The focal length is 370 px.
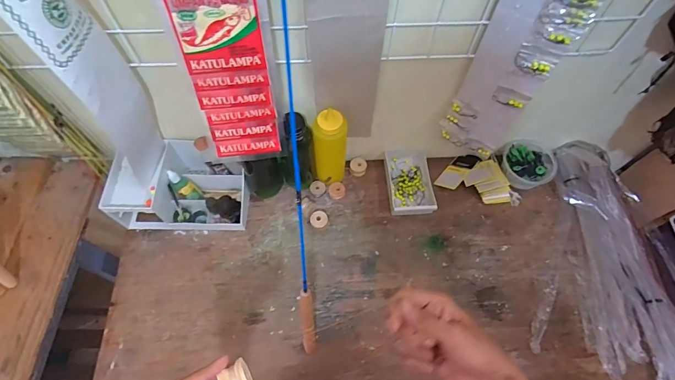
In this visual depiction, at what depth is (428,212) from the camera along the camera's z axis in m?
0.713

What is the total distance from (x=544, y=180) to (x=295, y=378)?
581mm

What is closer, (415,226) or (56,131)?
(56,131)

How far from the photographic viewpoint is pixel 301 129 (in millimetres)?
609

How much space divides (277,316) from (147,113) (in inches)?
15.78

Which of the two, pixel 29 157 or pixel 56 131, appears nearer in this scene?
pixel 56 131

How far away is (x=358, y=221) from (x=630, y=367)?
1.671 feet

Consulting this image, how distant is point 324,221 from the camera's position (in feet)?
2.306

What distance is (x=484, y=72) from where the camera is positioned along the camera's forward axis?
1.750 ft

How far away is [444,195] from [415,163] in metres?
0.090

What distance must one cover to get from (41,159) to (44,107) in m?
0.181

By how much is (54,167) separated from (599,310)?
3.267 ft

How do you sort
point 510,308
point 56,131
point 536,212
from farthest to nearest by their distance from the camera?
1. point 536,212
2. point 510,308
3. point 56,131

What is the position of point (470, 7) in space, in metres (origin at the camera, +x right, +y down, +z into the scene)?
(0.172, -0.235, 0.479)

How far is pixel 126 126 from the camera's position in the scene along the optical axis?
53.0 cm

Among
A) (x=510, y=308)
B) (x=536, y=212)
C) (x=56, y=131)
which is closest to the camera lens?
(x=56, y=131)

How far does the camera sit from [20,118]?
1.764 feet

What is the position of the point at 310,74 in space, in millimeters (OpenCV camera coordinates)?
(-41, -174, 559)

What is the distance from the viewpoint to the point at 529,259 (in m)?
0.691

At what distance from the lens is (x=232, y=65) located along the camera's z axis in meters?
0.467

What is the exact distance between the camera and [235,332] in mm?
632

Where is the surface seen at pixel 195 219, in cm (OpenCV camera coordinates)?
(-27.6, 5.7, 72.1)

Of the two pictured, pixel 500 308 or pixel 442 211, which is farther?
pixel 442 211
